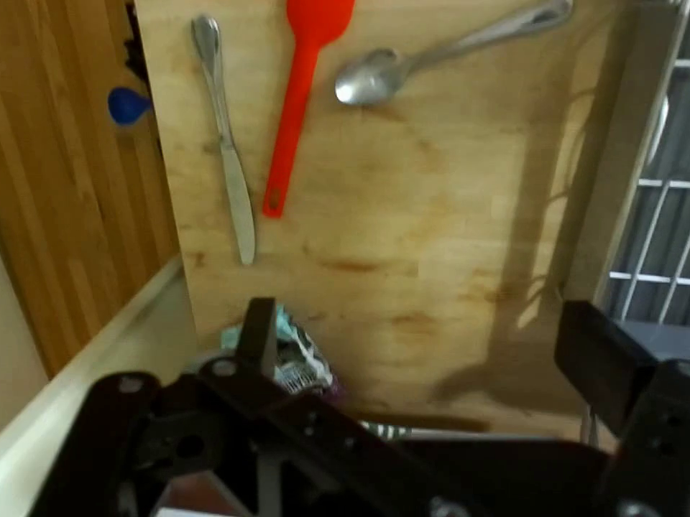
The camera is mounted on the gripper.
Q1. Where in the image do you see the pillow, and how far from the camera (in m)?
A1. I can't find the pillow in this picture.

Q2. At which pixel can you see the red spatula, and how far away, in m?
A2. (295,108), 0.478m

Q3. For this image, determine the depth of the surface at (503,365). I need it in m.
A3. I'd say 0.582m.

